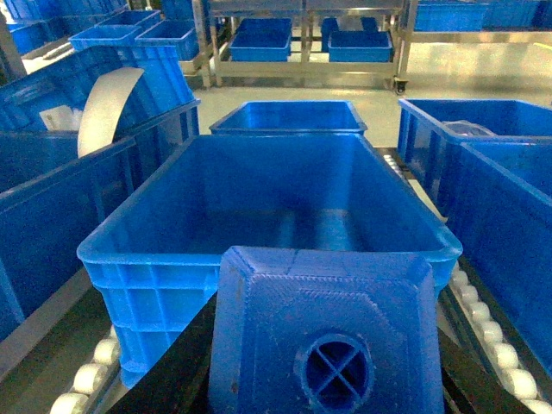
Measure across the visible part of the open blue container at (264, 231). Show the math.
Real size ~ 33.6 cm
Edges: (92, 283), (410, 189)
Apparent size = sqrt((410 - 92)**2 + (283 - 189)**2) = 332 px
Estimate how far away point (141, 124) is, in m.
0.731
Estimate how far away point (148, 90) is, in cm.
78.3
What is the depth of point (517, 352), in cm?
40.6
